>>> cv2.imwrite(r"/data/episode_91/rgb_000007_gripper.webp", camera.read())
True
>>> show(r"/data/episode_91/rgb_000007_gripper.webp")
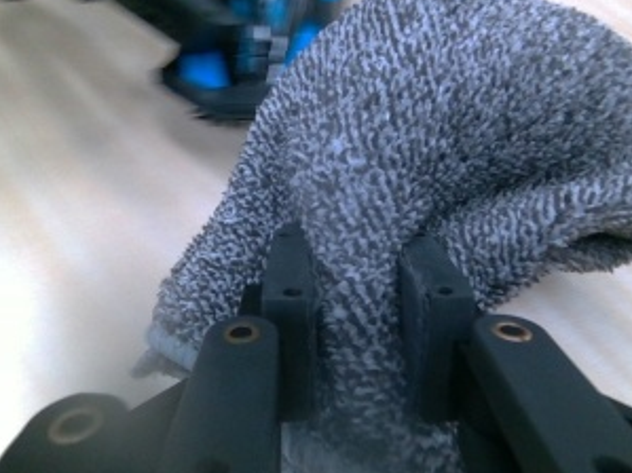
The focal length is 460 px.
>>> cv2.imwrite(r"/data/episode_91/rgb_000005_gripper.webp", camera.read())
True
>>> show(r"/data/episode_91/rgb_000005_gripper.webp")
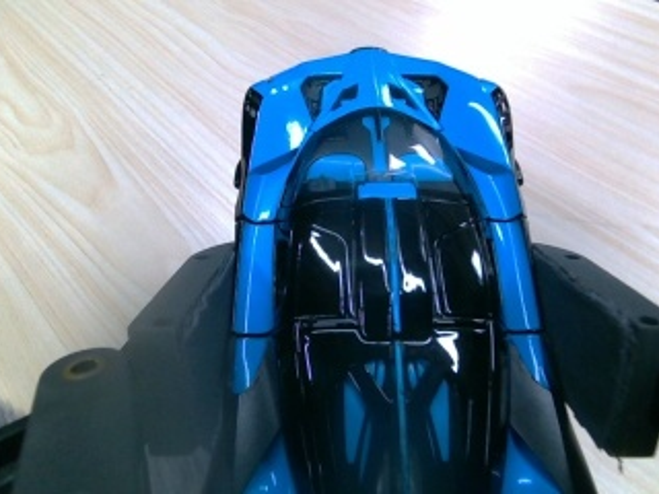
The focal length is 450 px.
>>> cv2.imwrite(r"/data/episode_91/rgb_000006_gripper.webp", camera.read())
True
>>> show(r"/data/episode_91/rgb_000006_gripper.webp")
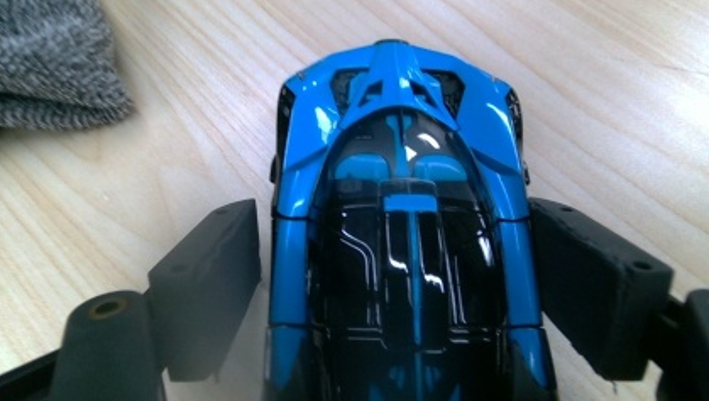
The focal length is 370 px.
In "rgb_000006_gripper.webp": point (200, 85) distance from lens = 13.0 centimetres
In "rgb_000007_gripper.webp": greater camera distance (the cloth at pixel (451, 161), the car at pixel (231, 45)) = the car
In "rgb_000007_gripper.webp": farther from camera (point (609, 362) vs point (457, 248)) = point (609, 362)
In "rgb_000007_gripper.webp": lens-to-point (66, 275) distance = 17.7 centimetres
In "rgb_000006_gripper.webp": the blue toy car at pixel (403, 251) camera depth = 6.6 centimetres
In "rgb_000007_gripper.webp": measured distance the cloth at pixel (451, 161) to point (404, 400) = 4.7 centimetres
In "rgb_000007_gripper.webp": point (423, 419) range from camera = 7.9 centimetres
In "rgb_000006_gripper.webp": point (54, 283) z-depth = 10.7 centimetres
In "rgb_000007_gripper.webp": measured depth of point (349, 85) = 9.3 centimetres
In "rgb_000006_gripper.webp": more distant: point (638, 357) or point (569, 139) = point (569, 139)
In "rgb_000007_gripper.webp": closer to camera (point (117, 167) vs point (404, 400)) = point (404, 400)
